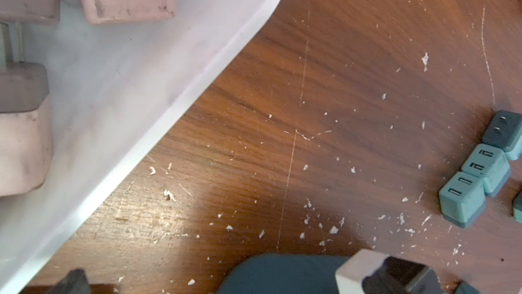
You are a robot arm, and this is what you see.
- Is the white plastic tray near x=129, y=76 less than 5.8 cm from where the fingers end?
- No.
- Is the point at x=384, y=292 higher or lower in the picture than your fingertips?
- Lower.
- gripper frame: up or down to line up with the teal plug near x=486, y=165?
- Down.
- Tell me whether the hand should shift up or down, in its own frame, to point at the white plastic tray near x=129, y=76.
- Up.
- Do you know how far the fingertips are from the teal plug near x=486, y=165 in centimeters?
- 36.5 cm.
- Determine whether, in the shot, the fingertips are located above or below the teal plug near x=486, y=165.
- Below.
